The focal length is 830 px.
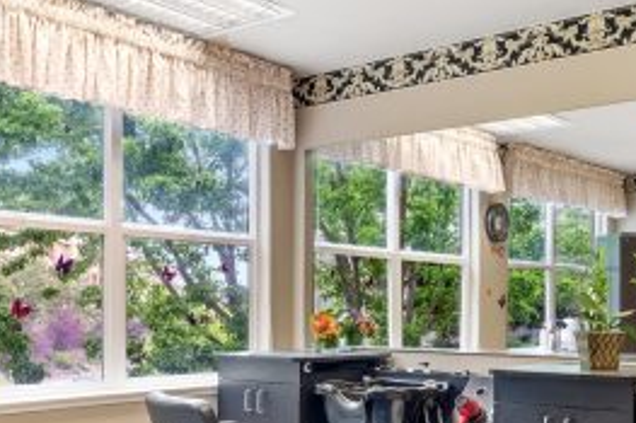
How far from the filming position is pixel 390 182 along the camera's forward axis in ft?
15.4

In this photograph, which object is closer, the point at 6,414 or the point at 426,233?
the point at 6,414

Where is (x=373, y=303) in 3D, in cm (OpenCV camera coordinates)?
(32, 53, 469)

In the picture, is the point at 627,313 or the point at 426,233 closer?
the point at 627,313

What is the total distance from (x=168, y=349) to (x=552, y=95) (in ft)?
7.44

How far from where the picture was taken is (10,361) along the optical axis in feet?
12.3

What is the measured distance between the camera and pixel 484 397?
3822 mm

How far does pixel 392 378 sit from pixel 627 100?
1.71 metres

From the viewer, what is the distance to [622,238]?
3.66 m

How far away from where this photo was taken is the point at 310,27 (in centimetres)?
411

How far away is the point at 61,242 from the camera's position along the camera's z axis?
3943 mm

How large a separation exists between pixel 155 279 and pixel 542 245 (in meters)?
1.95

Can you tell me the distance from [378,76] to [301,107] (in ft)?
1.85

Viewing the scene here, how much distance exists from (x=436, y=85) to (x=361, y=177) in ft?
2.41

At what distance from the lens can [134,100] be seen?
4.03 m

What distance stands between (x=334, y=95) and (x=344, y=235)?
0.78 meters

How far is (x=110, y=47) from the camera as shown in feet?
12.9

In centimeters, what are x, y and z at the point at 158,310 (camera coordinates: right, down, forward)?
(-80, 51, 428)

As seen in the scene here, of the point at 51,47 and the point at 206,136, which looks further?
the point at 206,136

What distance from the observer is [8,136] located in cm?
382

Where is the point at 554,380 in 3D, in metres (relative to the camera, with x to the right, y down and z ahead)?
(0.89, 0.63, 3.02)
